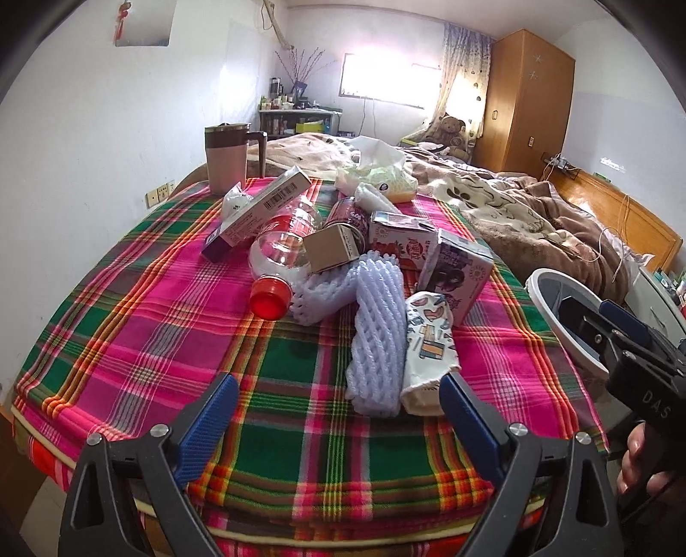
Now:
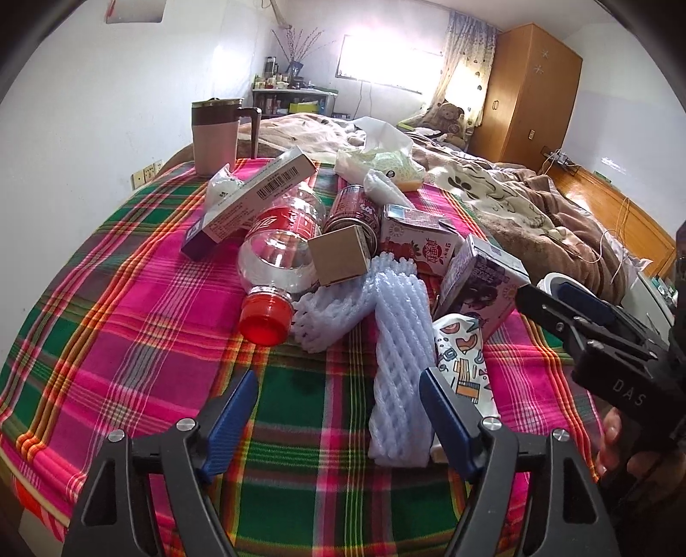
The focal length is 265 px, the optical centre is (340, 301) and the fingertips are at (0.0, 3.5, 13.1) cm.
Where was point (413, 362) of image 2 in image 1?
[383, 325]
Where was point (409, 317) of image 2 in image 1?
[382, 292]
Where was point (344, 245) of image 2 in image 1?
[330, 240]
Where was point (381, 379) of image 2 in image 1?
[357, 339]
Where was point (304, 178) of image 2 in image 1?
[302, 191]
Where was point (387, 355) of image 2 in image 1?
[363, 321]
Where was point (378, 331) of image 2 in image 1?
[357, 305]
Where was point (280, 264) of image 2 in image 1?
[284, 263]
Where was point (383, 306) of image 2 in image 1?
[362, 284]
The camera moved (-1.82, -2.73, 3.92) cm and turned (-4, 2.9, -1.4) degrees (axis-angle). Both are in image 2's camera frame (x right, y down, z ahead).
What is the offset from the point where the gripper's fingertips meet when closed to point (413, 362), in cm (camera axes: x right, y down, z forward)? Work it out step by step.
Same point in image 1: (383, 325)
Lens distortion: small
Without the rotation = (383, 325) rotated by (4, -2.9, 1.4) degrees = (369, 307)
Disparity in y = 307 - 362 = -55 px
Pixels from centre = 307 - 301 = 6 px
Depth = (focal length · move down - pixels from centre · move ahead) / disparity = (265 · (-2.73) - 6 · 3.92) / (-55) = (-723.45 - 23.52) / (-55) = -746.97 / (-55) = 13.6 cm
Right of the camera ≈ 3.9 cm
Down from the camera ≈ 3.3 cm
Offset = (right, down, depth) - fingertips = (3.9, 3.3, 13.6) - (0.0, 3.5, 13.1) = (3.9, -0.2, 0.5) cm
If I closed now, would that point be between the fingertips? maybe
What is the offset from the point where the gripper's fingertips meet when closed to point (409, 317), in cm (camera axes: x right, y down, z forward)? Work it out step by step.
Same point in image 1: (382, 292)
Lens distortion: small
Without the rotation = (382, 292) rotated by (4, -2.9, 1.4) degrees = (369, 274)
Disparity in y = 274 - 317 = -43 px
Pixels from centre = 274 - 301 = -27 px
Depth = (focal length · move down - pixels from centre · move ahead) / disparity = (265 · (-2.73) - (-27) · 3.92) / (-43) = (-723.45 - (-105.84)) / (-43) = -617.61 / (-43) = 14.4 cm
Right of the camera = (x - centre x) · depth / focal length = (409 - 340) · 14.4 / 265 = 3.7 cm
Down from the camera = (y - centre y) · depth / focal length = (317 - 301) · 14.4 / 265 = 0.9 cm
Offset = (right, down, depth) - fingertips = (3.7, 0.9, 14.4) - (0.0, 3.5, 13.1) = (3.7, -2.6, 1.3) cm
If I closed now, would that point be between the fingertips? no
